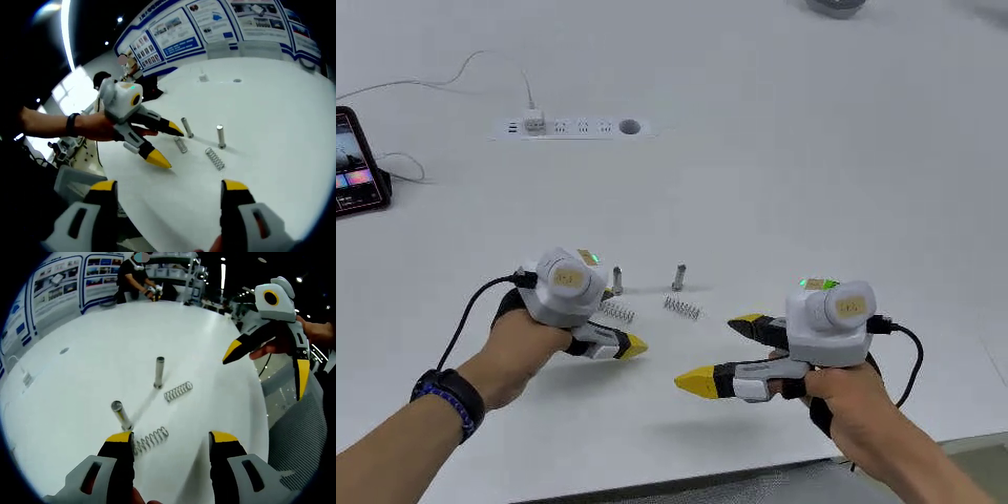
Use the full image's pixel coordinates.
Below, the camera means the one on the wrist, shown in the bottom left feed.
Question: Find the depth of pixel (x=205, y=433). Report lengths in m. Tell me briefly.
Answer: From the lens, pixel (x=205, y=433) is about 0.140 m away.

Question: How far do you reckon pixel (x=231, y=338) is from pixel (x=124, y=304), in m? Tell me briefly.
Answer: The segment joining pixel (x=231, y=338) and pixel (x=124, y=304) has a length of 0.998 m.

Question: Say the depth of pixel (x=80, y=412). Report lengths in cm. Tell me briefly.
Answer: The depth of pixel (x=80, y=412) is 12.9 cm.

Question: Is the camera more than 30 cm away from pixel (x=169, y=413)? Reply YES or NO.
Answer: NO

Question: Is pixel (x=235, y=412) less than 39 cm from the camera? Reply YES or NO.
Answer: YES

